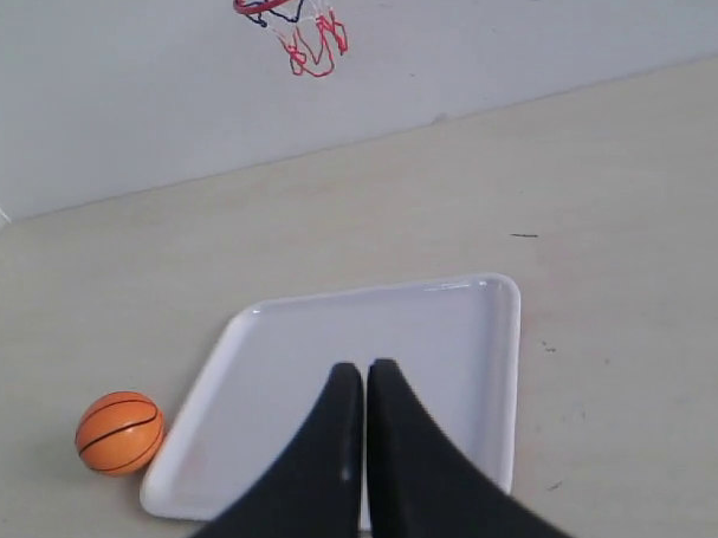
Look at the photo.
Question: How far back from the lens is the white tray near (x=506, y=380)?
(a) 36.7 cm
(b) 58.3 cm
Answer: (a) 36.7 cm

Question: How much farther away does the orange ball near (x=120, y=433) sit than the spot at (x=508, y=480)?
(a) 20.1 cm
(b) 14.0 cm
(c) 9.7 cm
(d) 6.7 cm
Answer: (c) 9.7 cm

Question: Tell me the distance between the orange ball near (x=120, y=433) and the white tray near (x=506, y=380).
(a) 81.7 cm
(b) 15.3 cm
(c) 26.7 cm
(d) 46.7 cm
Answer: (c) 26.7 cm

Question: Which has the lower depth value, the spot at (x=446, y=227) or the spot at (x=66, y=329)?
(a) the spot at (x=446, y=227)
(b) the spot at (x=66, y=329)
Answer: (a) the spot at (x=446, y=227)

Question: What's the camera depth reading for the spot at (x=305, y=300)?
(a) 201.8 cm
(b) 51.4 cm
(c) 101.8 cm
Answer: (b) 51.4 cm

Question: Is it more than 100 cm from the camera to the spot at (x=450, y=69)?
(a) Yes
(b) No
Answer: (b) No

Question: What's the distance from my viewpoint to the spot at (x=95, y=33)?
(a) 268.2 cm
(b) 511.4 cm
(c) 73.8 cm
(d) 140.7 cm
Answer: (c) 73.8 cm

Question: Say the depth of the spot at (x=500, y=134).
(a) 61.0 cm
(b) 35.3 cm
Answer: (a) 61.0 cm

